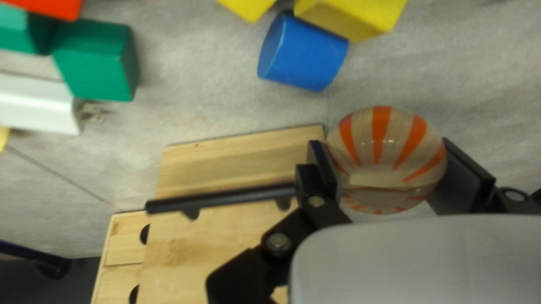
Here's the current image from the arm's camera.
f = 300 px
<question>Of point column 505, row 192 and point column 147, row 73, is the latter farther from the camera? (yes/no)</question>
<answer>yes</answer>
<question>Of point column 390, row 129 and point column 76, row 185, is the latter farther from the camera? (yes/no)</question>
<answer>yes</answer>
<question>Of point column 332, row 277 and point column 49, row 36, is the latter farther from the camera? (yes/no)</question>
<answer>yes</answer>
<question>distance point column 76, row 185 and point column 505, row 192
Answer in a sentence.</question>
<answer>My estimate is 42.8 centimetres.</answer>
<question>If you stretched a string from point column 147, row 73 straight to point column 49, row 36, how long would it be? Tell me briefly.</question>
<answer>About 6.1 centimetres.</answer>
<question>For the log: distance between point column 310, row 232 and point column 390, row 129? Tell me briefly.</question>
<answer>roughly 5.6 centimetres</answer>
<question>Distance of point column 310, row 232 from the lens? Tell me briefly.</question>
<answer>10.3 centimetres, roughly.</answer>
